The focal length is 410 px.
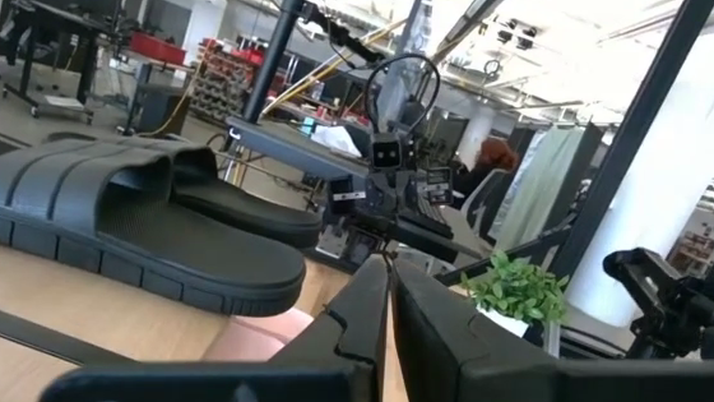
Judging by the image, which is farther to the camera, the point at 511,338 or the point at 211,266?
the point at 211,266

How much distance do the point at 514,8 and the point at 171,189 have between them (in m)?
5.253

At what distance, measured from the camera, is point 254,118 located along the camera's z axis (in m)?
1.245

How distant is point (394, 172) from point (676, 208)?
14.088 ft

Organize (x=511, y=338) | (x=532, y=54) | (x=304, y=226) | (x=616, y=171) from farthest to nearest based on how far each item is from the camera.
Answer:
(x=532, y=54), (x=616, y=171), (x=304, y=226), (x=511, y=338)

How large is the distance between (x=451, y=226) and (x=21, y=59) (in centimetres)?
452.8

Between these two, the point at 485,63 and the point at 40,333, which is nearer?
the point at 40,333

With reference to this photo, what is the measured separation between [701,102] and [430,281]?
483.6 centimetres

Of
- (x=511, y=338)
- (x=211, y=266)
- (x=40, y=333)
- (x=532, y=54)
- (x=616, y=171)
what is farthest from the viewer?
(x=532, y=54)

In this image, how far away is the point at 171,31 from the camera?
4629 mm

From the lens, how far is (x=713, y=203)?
3991 millimetres

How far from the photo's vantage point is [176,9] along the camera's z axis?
15.107ft

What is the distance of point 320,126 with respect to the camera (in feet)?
4.994

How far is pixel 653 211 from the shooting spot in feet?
12.641

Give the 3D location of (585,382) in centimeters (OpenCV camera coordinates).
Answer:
(1.9, 1.5, 3.5)

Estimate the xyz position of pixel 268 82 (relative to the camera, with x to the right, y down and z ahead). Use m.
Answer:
(-0.261, -0.349, 1.213)

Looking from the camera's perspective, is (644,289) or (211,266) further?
(644,289)

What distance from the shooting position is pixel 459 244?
115.9 centimetres

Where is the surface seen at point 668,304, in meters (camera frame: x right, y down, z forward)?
(0.589, 0.195, 0.778)

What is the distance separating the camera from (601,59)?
460.5 centimetres

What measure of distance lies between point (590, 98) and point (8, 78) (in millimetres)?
6044

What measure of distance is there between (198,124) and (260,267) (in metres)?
5.026

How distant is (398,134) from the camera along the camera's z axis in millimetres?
643
